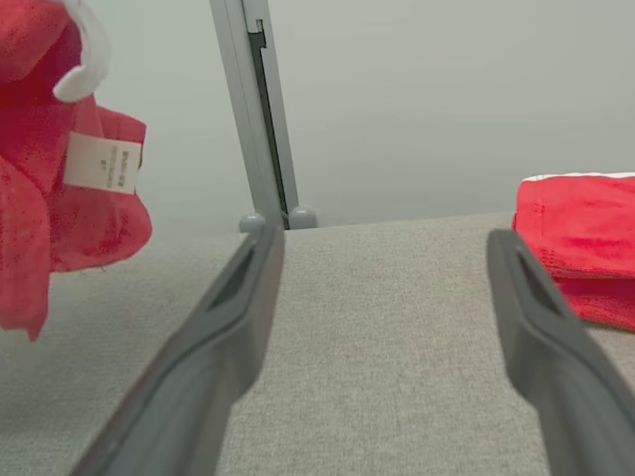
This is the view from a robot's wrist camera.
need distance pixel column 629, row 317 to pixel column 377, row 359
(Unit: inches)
5.5
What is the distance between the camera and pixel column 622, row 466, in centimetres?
5.8
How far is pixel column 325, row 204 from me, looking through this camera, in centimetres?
72.9
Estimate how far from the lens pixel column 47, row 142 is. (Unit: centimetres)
21.9
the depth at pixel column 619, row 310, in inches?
10.5
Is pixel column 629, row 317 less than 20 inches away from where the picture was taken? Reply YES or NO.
YES
